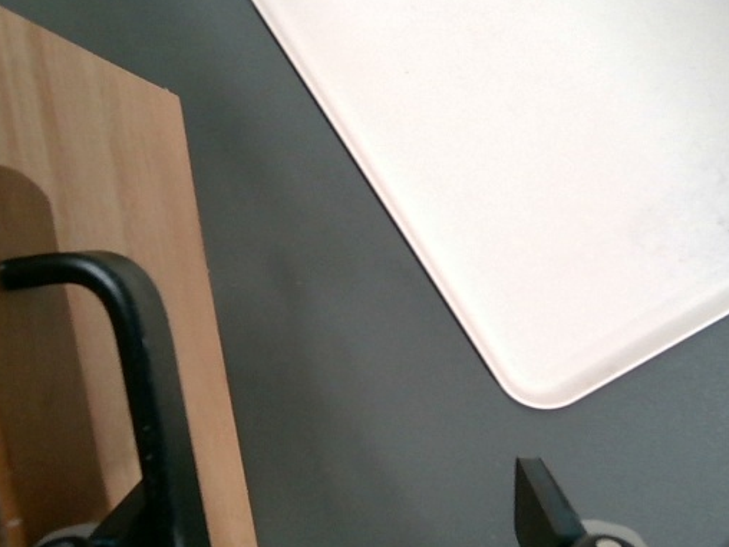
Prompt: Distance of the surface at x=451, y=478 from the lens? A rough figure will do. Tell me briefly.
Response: Maybe 0.40 meters.

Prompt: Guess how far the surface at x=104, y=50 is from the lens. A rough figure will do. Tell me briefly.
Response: Around 0.41 meters.

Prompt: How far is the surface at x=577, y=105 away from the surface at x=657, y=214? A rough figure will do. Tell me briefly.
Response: Straight line: 0.09 meters.

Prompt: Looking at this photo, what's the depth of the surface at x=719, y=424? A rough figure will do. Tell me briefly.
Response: It's 0.36 meters away.

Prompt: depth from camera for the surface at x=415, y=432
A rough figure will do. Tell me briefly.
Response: I'd estimate 0.40 meters.

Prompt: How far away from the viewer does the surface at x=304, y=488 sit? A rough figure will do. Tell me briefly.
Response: It's about 0.42 meters away.

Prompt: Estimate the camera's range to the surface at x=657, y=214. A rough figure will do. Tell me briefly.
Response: Estimated at 0.35 meters.

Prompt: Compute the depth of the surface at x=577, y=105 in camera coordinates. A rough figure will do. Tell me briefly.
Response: The surface at x=577, y=105 sits about 0.36 meters away.

